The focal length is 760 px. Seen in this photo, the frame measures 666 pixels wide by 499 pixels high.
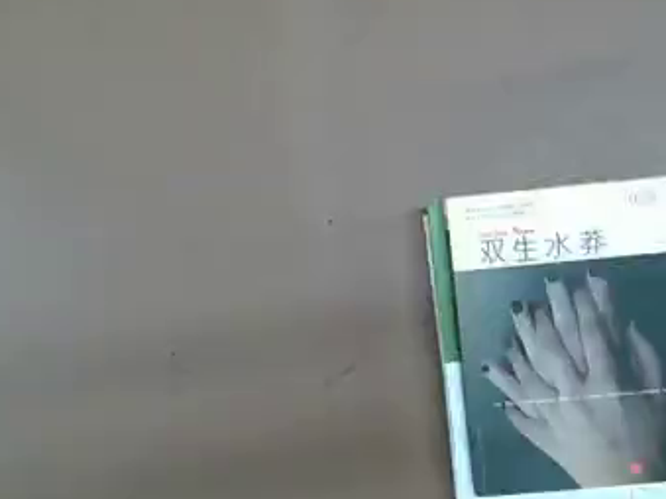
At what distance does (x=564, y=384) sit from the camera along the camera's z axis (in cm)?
50.4

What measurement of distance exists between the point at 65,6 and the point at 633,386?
495 millimetres

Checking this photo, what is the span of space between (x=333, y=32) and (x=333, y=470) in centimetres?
32.9

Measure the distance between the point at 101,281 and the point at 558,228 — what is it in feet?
1.13

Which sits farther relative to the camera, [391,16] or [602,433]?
[391,16]

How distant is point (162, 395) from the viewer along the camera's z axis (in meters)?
0.60

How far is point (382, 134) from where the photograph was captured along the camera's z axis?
57.4 centimetres

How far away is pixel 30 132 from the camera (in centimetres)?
61.4

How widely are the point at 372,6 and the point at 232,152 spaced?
148 millimetres

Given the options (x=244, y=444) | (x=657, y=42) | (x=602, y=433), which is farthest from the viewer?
(x=244, y=444)

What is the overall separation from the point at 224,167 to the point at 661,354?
13.53 inches

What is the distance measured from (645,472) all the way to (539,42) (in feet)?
1.05

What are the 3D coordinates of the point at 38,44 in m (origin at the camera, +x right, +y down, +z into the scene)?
(-0.213, -0.150, 0.612)

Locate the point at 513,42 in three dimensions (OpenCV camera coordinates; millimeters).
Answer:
(134, -152, 557)

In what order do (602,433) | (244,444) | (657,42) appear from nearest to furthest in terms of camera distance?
(602,433) → (657,42) → (244,444)

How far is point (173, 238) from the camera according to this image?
598 mm

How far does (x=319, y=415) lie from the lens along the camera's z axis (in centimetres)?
58.4

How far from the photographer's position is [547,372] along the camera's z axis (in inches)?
19.91

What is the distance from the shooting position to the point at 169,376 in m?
0.60

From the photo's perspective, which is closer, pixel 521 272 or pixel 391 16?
pixel 521 272

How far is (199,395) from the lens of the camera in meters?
0.60

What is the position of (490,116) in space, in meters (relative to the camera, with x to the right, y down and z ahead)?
(0.117, -0.098, 0.561)

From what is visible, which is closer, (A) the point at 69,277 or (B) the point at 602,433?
(B) the point at 602,433
